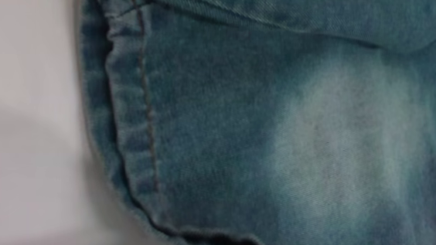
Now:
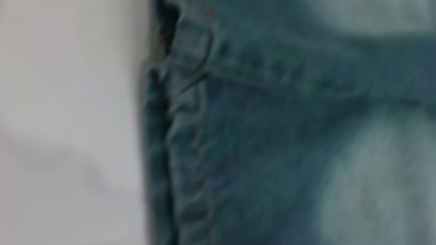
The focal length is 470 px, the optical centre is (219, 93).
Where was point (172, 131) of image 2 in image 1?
[112, 57]
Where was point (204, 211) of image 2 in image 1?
[150, 142]
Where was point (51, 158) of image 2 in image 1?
out of view
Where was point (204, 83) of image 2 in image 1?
[148, 7]
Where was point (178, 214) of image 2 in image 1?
[121, 143]
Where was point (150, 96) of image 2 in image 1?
[87, 18]
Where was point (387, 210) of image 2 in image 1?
[341, 150]
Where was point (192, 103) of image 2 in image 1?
[134, 27]
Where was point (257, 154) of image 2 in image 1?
[207, 87]
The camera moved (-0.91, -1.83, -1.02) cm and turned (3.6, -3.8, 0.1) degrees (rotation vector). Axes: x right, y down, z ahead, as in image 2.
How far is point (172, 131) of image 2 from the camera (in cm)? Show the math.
Same point in image 1: (112, 57)
Lens distortion: small
Corrected for the turn = (112, 57) rotated by (-3.6, 3.8, -0.1) degrees = (145, 87)
Disparity in y = 87 - 131 = -44 px
Pixels from centre = 87 - 93 = -6 px
Depth = (focal length · move down - pixels from centre · move ahead) / disparity = (470 · (-1.83) - (-6) · (-1.02)) / (-44) = (-860.1 - 6.12) / (-44) = -866.22 / (-44) = 19.7 cm
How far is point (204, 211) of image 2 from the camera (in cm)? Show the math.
Same point in image 1: (150, 142)
Lens distortion: small
Corrected for the turn = (150, 142) rotated by (-3.6, 3.8, -0.1) degrees = (181, 172)
Disparity in y = 172 - 211 = -39 px
Pixels from centre = 172 - 93 = 79 px
Depth = (focal length · move down - pixels from centre · move ahead) / disparity = (470 · (-1.83) - 79 · (-1.02)) / (-39) = (-860.1 - (-80.58)) / (-39) = -779.52 / (-39) = 20.0 cm
